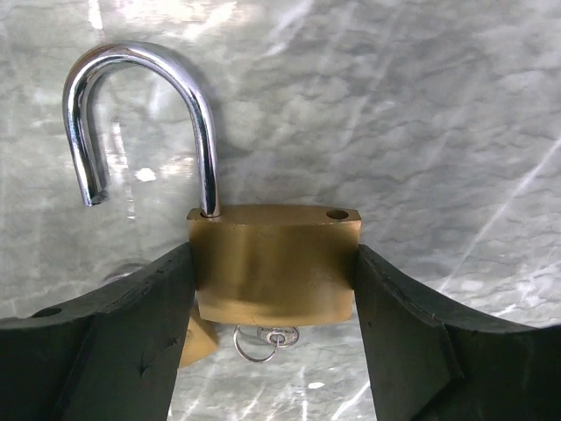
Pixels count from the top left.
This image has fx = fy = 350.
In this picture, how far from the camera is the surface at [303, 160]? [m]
about 0.134 metres
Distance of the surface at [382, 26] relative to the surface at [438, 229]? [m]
about 0.084 metres
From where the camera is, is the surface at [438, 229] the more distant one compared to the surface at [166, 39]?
yes
